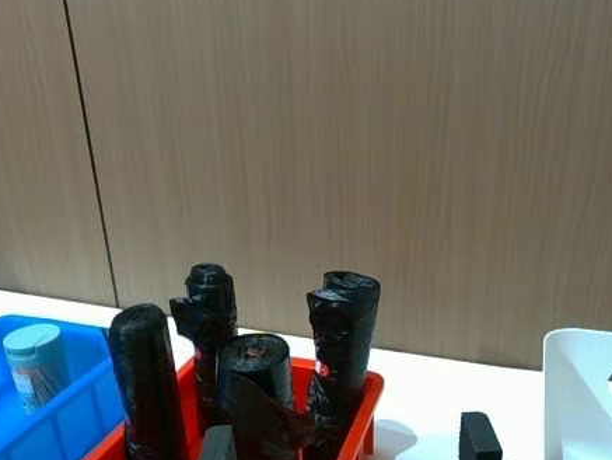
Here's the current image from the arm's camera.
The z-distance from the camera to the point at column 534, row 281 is fifty-six centimetres.
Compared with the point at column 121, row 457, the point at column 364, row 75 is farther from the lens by sixteen centimetres.
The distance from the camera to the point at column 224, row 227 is sixty-seven centimetres.
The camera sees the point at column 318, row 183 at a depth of sixty-one centimetres.
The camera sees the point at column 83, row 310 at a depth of seventy-six centimetres.
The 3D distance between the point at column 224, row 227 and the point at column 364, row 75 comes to twenty-five centimetres.
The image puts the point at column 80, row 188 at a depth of seventy-three centimetres.
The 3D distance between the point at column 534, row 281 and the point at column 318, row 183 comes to twenty-five centimetres.
